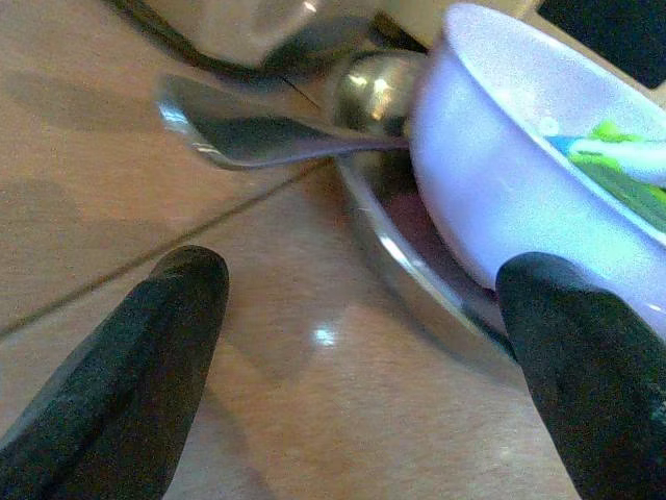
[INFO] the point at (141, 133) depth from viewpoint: 0.13 m.
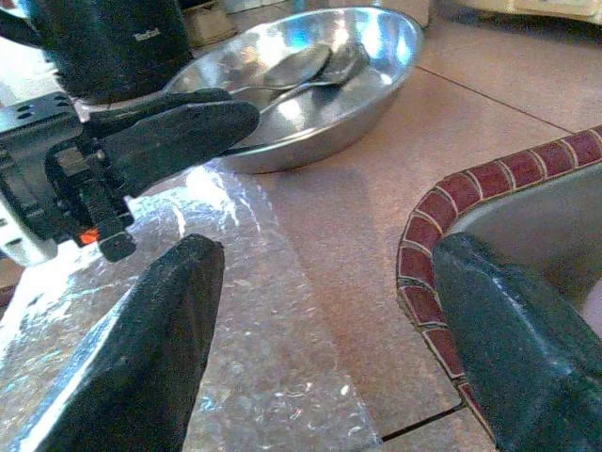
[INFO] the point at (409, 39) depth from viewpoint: 0.23 m.
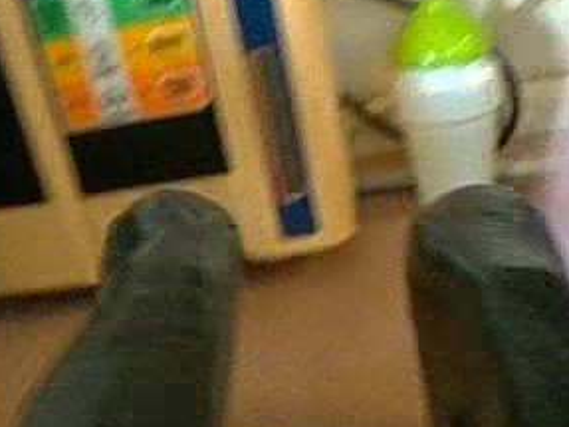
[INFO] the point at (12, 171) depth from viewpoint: 0.35 m.
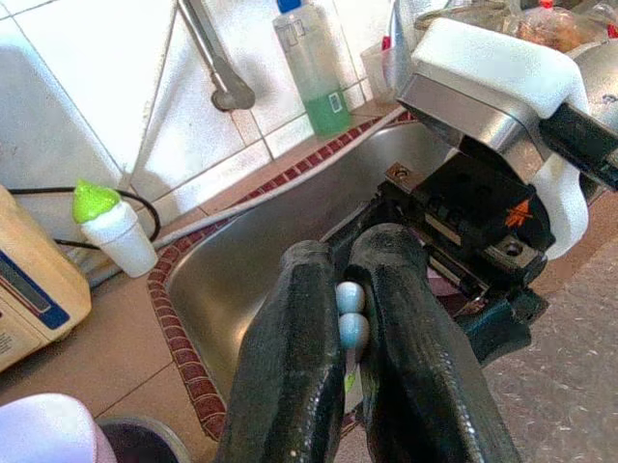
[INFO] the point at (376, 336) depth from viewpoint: 0.07 m.
